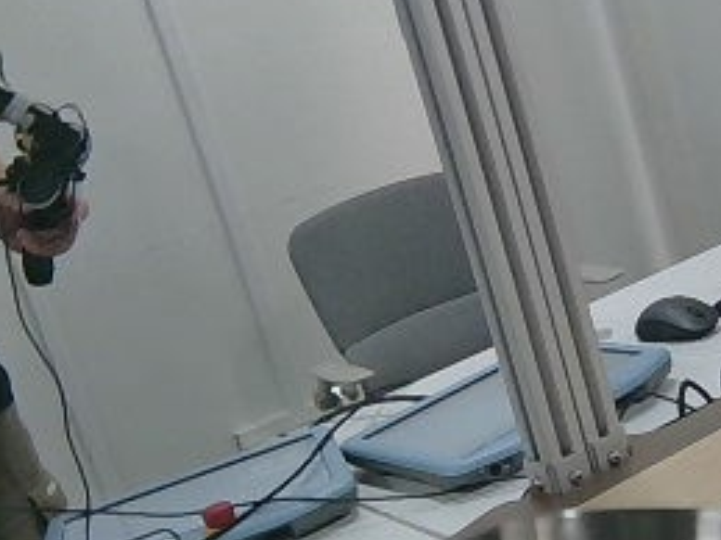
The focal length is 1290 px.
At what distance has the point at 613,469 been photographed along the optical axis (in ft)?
2.71

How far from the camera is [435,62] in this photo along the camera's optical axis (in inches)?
30.54

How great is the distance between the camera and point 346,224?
8.085ft

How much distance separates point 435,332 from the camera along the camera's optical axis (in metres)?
2.45

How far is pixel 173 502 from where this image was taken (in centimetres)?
131.5

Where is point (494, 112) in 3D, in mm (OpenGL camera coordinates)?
(81, 96, -791)

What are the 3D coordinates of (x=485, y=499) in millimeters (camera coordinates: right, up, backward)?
(111, -206, -1149)

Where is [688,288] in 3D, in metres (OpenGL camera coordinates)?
(0.421, -0.022, -1.631)

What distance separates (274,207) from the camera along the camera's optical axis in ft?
9.47

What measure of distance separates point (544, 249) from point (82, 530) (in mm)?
682

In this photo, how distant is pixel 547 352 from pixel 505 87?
166 mm

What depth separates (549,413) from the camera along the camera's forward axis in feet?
2.67

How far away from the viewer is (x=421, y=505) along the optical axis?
1.18 m

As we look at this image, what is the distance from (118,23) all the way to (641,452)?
209.7cm

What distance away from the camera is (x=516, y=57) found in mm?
797
